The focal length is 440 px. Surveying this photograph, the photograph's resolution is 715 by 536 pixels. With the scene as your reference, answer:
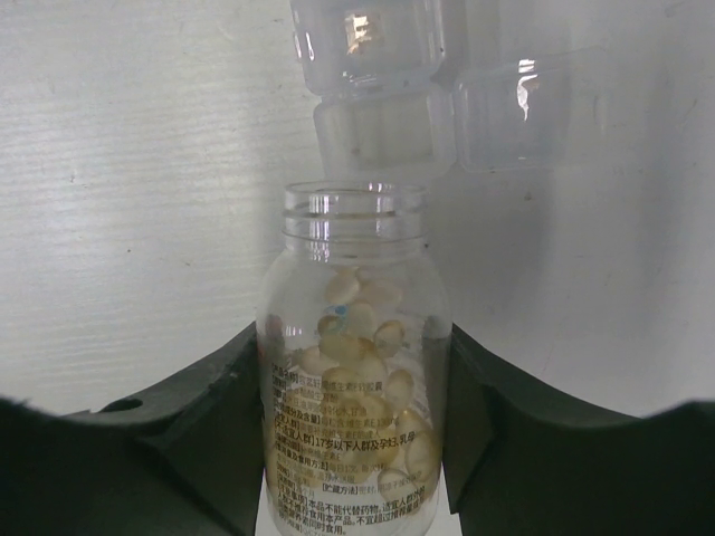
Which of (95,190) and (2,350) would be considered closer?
(95,190)

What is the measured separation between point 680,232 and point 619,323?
40 mm

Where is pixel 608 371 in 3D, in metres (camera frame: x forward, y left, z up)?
(0.179, -0.103, -0.042)

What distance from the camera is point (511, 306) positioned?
17.1 centimetres

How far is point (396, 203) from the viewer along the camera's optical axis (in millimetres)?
98

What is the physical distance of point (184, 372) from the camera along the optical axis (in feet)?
0.307

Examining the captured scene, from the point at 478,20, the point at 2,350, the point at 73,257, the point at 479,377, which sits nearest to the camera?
the point at 479,377

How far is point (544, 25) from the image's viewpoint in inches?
5.28

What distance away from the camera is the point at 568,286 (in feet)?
0.544

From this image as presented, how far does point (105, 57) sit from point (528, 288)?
0.174 metres

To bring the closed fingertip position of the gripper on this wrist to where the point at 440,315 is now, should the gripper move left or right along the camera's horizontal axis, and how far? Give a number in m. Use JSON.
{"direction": "right", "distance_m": 0.022}

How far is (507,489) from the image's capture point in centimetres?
7.2

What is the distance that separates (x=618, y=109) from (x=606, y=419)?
0.118m

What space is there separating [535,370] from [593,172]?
0.082 metres

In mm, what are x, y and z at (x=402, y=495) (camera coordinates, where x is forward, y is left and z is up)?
(108, -11, -56)

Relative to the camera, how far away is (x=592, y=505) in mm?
52

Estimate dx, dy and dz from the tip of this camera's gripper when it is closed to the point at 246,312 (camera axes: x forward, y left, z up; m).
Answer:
(0.032, 0.046, 0.001)

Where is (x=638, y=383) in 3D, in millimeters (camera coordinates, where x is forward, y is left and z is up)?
(180, -116, -47)

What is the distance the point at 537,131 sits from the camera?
146 millimetres

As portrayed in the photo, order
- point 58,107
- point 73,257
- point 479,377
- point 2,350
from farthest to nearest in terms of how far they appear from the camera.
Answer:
1. point 2,350
2. point 73,257
3. point 58,107
4. point 479,377

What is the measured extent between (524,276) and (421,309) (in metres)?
0.080

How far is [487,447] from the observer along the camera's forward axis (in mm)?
82

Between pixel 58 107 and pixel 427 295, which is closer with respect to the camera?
pixel 427 295

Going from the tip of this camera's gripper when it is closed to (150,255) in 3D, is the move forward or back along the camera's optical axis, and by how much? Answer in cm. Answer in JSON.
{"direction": "forward", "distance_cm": 2.6}

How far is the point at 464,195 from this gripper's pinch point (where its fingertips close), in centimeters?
6.0

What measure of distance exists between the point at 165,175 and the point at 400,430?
12.5cm
